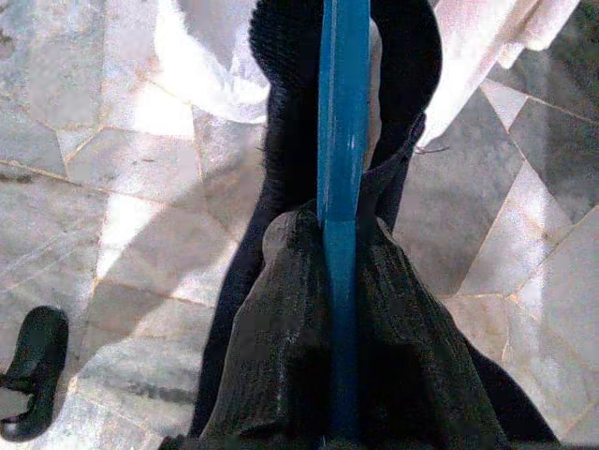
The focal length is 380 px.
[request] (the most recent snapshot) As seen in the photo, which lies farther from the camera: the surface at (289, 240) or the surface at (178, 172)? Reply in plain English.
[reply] The surface at (178, 172) is the more distant one.
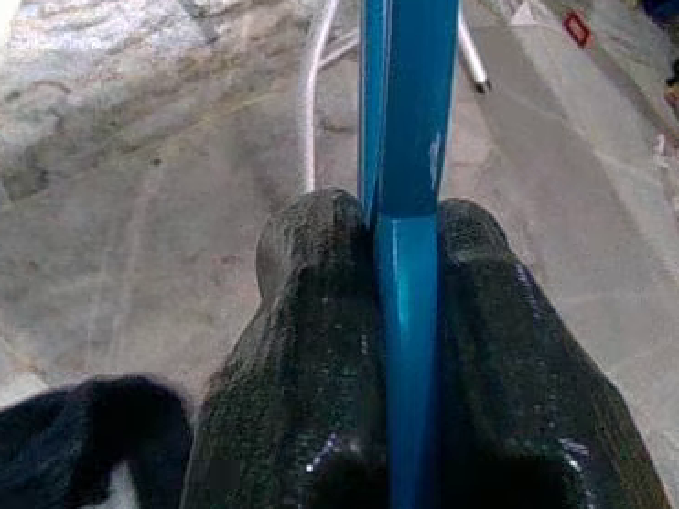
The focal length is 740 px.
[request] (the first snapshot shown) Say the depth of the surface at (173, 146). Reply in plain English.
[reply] The depth is 72.0 centimeters.
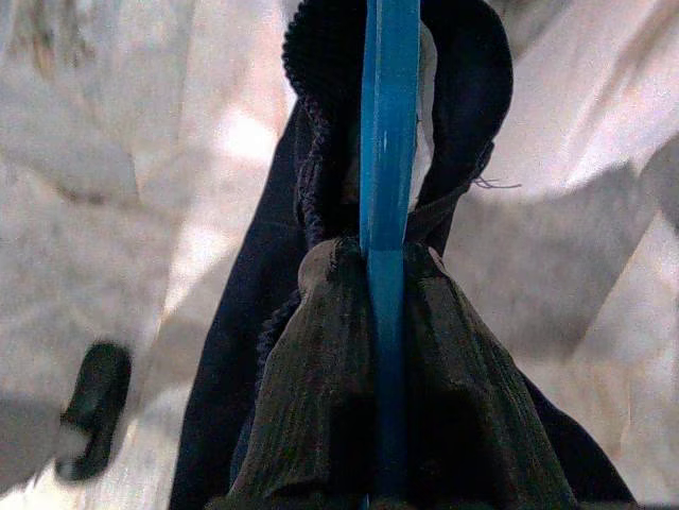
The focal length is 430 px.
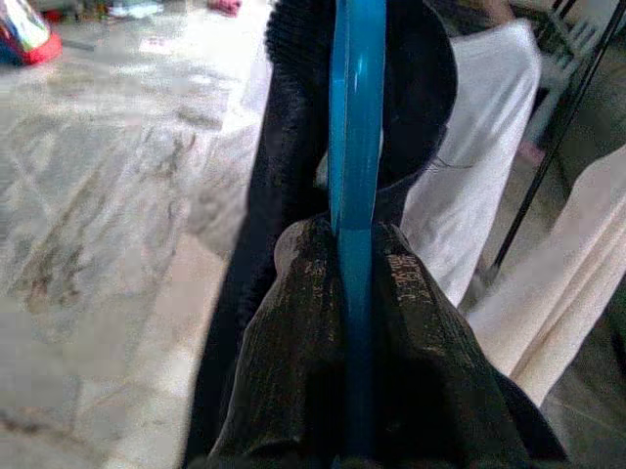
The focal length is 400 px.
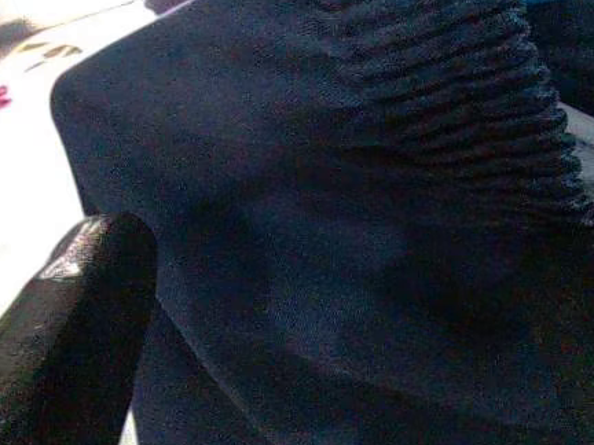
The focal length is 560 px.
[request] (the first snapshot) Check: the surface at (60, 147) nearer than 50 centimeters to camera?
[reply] Nope
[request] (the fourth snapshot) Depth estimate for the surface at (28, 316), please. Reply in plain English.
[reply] Looks like 85.6 centimeters.
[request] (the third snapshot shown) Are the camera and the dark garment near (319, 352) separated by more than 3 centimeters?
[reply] Yep
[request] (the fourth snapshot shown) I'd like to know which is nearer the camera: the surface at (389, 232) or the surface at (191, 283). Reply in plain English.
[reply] I'd say the surface at (389, 232).
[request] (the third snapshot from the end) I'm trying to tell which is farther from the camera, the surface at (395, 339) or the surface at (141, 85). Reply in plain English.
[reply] Farther: the surface at (141, 85)
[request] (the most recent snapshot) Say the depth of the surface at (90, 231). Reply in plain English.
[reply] 8.3 centimeters or so.
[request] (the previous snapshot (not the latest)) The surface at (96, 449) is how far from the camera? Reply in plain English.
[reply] About 70.8 centimeters.
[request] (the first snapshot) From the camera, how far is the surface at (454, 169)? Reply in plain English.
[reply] 78.6 centimeters from the camera.
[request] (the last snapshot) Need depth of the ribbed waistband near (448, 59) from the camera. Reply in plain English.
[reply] Its depth is about 7.9 centimeters.
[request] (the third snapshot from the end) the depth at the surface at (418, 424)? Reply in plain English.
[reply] The depth is 6.5 centimeters.
